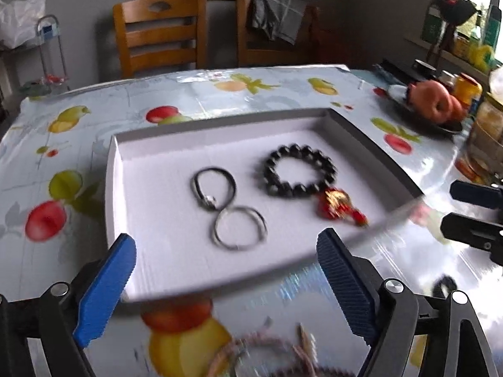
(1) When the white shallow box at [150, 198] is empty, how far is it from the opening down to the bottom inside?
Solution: about 0.032 m
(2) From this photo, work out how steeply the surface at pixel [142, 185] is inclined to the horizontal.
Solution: about 0 deg
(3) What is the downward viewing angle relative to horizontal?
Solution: about 45 deg
